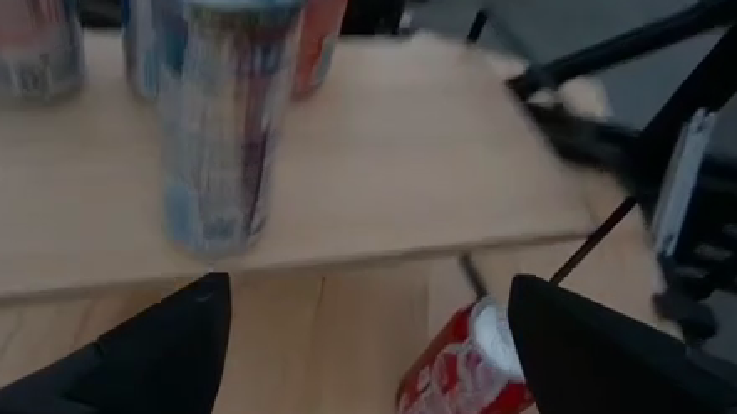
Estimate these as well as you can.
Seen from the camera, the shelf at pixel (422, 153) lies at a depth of 0.36 m.
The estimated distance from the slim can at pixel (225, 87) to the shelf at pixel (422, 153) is 0.18 m.
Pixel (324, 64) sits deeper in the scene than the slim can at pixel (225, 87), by 0.15 m.
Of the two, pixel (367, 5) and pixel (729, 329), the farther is pixel (729, 329).
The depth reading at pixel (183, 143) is 0.22 m.
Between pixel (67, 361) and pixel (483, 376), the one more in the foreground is pixel (67, 361).
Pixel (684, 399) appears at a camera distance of 0.06 m.
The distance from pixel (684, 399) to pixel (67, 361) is 0.07 m.
